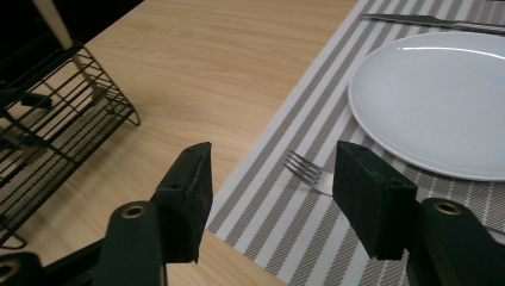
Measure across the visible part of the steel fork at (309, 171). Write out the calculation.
Real size ≈ 2.0 cm
Endpoints: (304, 181), (314, 165)
Size in pixels = sqrt((314 - 304)^2 + (181 - 165)^2) = 19 px
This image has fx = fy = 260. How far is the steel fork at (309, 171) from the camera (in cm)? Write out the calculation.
Depth = focal length * real size / size in pixels = 260 * 2.0 / 19 = 27.4 cm
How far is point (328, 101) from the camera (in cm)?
31.0
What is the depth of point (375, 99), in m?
0.287
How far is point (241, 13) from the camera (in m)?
0.480
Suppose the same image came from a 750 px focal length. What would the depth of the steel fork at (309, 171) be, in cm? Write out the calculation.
Depth = focal length * real size / size in pixels = 750 * 2.0 / 19 = 78.9 cm
